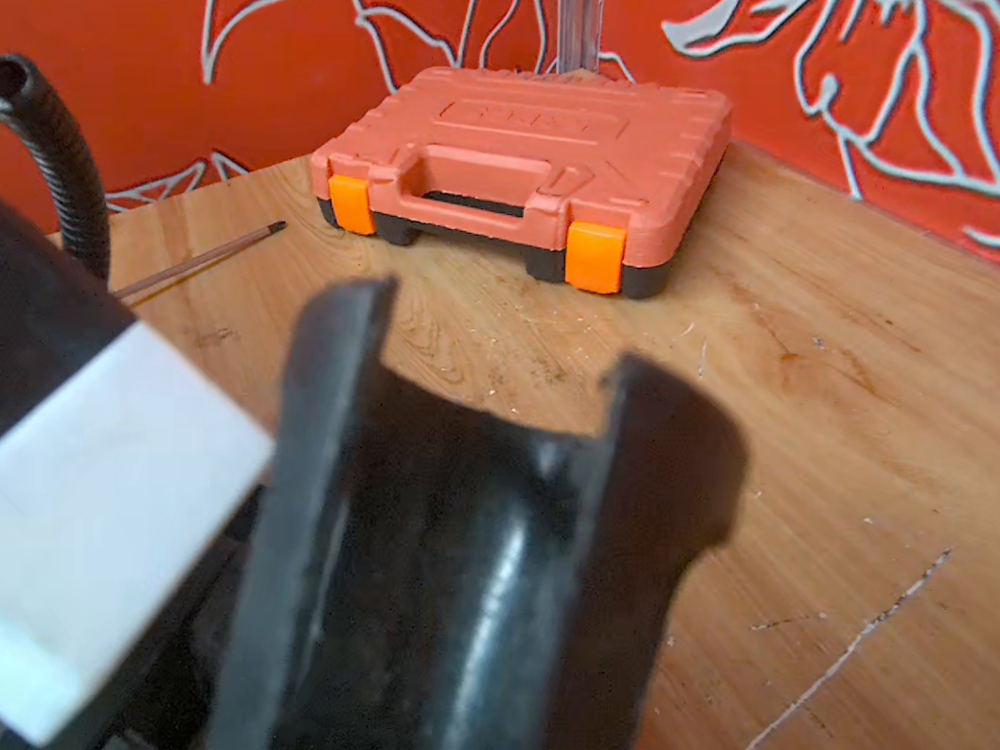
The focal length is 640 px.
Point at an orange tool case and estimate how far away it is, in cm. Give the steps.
Position in the image: (570, 169)
Opposite edges: (310, 161), (701, 196)
Size in the image = sqrt((701 - 310)**2 + (196 - 161)**2) = 393 px
Physical size ~ 27.6 cm
Depth = focal length * physical size / size in the image = 640 * 27.6 / 393 = 44.9 cm
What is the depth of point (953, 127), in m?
0.417
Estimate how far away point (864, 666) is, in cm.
23.9
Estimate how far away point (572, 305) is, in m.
0.409
